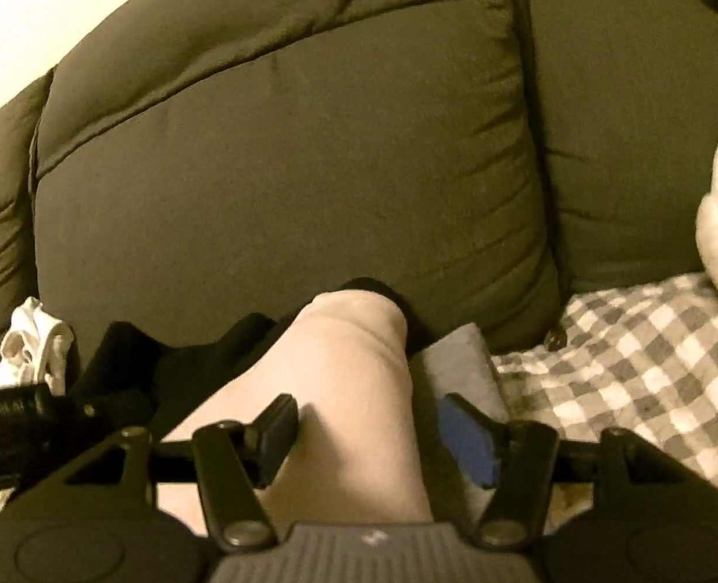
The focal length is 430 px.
### Of the point at (65, 67) and the point at (131, 228), which lies nearer to the camera?
the point at (131, 228)

### How do the point at (496, 46) and the point at (117, 120) compare, which is closer to the camera?
the point at (496, 46)

### In this picture, how far from the camera is the point at (465, 27)?
27.7 cm

### Camera distance of the point at (481, 38)?
27.6 cm

### How far back from the lens is the point at (434, 106)?
28.6 cm

